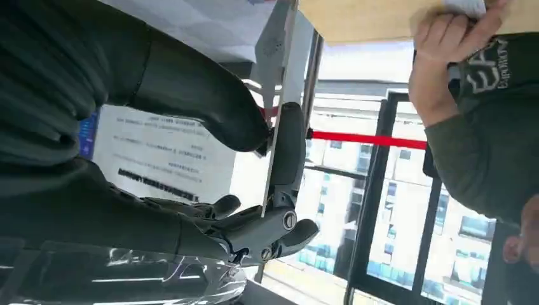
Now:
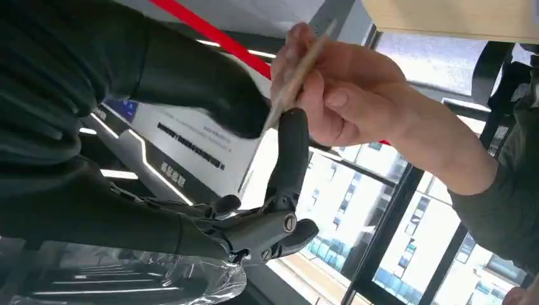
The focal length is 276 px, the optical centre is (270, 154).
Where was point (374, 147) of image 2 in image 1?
[335, 146]
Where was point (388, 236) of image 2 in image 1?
[371, 227]
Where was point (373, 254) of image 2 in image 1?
[361, 247]
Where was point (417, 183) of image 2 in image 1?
[384, 170]
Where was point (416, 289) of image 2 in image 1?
[406, 271]
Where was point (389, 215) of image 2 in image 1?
[367, 206]
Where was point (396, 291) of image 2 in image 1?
[389, 278]
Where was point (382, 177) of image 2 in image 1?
[351, 173]
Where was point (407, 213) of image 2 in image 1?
[381, 201]
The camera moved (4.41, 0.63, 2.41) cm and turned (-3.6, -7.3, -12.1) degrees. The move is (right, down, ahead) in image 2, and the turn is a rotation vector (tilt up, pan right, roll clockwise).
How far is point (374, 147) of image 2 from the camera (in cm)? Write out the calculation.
Same point in image 1: (335, 146)
Lens distortion: small
With the camera's turn undone = (335, 146) rotated by (3.6, 7.3, 12.1) degrees = (376, 146)
Parallax in x = 376 - 374 = 2 px, too small to triangulate
Depth by eye ~ 335.6 cm
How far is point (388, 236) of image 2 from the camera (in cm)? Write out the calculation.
Same point in image 1: (371, 227)
Lens distortion: small
With the camera's turn undone = (371, 227) rotated by (3.6, 7.3, 12.1) degrees = (394, 236)
Parallax in x = 394 - 388 = 6 px, too small to triangulate
Depth by eye ~ 300.5 cm
